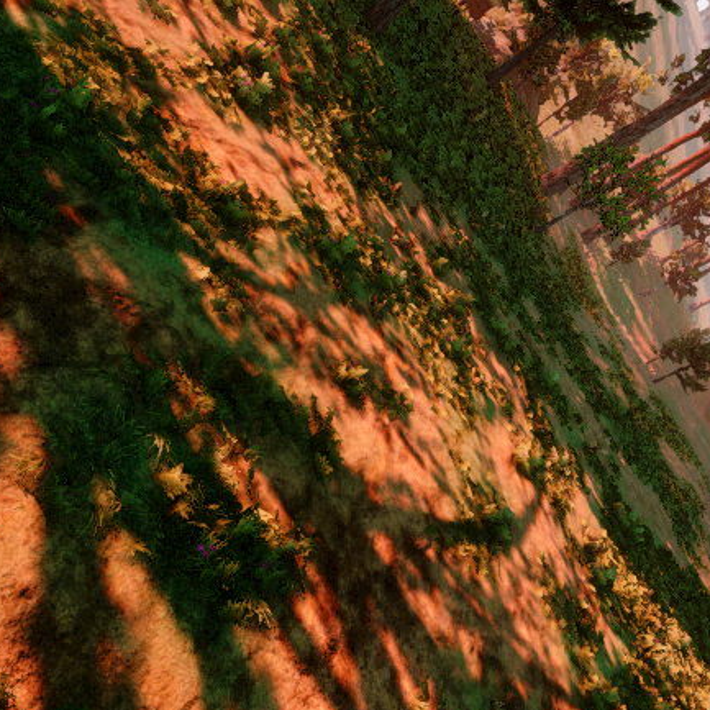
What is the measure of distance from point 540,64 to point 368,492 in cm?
3056

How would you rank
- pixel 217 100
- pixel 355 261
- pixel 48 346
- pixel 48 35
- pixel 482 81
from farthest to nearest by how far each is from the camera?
1. pixel 482 81
2. pixel 355 261
3. pixel 217 100
4. pixel 48 35
5. pixel 48 346

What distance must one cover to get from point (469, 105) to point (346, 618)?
66.5ft

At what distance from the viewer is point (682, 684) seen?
10.9 metres

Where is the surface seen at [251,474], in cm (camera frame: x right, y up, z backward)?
(-95, -110, -494)

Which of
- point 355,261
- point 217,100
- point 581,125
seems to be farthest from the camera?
point 581,125

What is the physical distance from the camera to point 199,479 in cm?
452

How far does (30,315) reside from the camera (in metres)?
3.98

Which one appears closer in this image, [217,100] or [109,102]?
[109,102]

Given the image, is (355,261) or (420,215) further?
(420,215)

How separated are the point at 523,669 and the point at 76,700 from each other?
5.84 m

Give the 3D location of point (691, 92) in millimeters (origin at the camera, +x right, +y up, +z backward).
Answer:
(16499, 12883, -24842)

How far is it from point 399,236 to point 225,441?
7391 millimetres

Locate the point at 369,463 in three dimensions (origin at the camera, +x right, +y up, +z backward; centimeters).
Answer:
(20, -133, -656)

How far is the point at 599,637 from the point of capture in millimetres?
8988

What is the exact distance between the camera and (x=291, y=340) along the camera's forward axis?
21.5 feet

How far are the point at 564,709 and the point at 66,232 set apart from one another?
8389 mm

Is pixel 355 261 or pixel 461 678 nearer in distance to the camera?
pixel 461 678

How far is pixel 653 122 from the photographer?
25926mm

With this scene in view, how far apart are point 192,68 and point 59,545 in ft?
23.4

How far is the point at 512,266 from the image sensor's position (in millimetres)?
18807

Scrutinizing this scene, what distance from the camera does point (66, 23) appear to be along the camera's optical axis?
622 cm

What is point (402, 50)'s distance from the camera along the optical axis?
1673 cm
